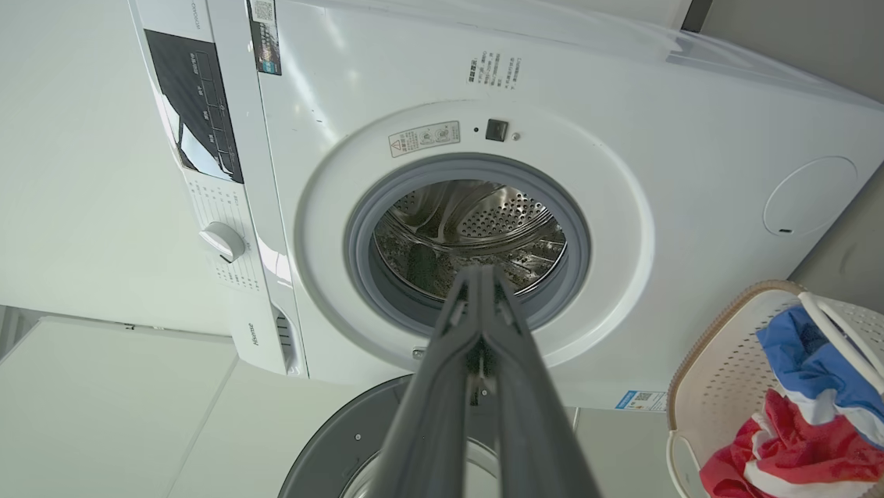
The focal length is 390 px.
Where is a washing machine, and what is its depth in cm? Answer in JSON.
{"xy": [425, 128], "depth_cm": 41.8}
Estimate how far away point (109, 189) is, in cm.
115.7
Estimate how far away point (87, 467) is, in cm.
106.8
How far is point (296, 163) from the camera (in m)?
0.428
